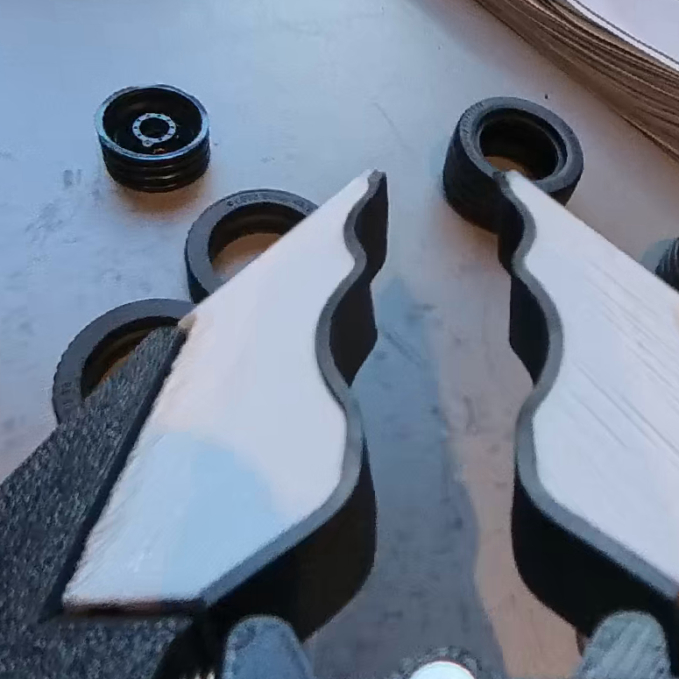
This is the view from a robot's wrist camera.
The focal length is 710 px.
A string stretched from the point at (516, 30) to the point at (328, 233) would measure 20.6 cm.
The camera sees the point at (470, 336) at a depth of 20.4 cm.
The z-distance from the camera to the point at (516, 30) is 27.1 cm.
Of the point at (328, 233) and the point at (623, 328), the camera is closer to the point at (623, 328).
